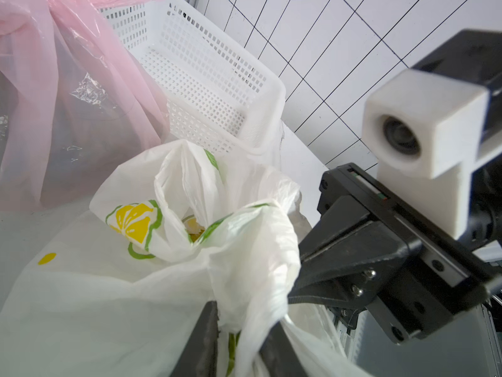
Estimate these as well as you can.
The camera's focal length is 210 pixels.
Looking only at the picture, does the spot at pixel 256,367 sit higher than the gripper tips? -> no
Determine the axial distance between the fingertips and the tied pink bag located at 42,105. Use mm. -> 130 mm
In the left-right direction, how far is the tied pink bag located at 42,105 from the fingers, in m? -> left: 0.162 m
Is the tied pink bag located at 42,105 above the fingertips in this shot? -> yes
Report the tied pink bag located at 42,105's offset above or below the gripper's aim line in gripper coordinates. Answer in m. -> up: 0.066 m
